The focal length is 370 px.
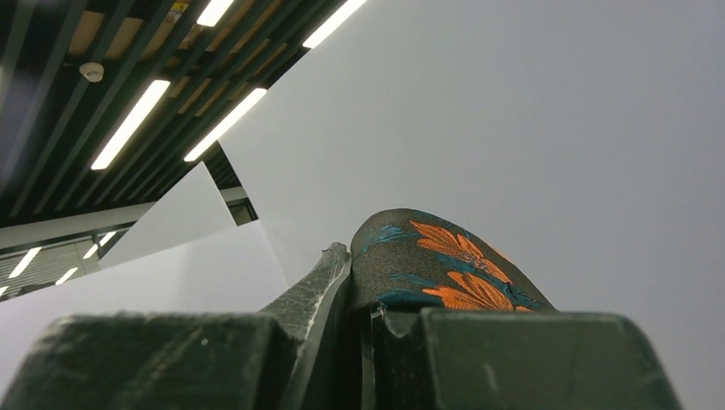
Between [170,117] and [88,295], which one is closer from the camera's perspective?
[88,295]

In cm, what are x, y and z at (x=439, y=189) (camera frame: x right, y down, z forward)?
(14.8, -2.9, 69.5)

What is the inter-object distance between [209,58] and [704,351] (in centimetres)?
220.7

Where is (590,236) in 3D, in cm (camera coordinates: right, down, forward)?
(37.0, 5.1, 59.1)

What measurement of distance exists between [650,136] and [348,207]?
0.53 meters

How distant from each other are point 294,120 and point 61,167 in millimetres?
2281

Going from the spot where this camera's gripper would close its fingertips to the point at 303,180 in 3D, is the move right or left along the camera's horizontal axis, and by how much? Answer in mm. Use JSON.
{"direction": "left", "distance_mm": 126}

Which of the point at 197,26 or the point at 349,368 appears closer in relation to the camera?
the point at 349,368

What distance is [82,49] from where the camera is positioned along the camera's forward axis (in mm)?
1717

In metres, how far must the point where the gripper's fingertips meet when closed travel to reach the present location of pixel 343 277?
0.05

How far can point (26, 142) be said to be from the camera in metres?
2.09

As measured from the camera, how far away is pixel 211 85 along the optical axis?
2.12 meters

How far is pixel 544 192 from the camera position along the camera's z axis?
1.996 feet

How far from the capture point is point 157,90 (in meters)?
1.83

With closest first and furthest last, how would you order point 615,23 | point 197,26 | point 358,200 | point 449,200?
point 615,23 < point 449,200 < point 358,200 < point 197,26

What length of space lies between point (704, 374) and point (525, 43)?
573mm

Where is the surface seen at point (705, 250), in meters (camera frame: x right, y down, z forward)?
(0.500, 0.067, 0.530)

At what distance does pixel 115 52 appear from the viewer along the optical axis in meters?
1.78

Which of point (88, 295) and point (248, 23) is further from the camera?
point (248, 23)

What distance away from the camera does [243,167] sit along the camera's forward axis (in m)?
0.94

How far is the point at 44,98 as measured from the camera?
73.86 inches

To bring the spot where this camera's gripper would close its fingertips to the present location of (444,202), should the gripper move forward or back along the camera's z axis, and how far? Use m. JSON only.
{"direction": "forward", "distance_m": 0.545}

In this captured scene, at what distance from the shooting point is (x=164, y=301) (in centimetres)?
80.7

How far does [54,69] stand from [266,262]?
1.56 meters

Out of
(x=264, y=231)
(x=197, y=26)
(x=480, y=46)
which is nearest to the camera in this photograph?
(x=480, y=46)

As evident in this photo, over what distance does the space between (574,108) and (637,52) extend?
105 mm

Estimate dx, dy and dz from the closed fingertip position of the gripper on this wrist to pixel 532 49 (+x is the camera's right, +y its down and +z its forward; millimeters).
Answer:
(274, -262, 430)
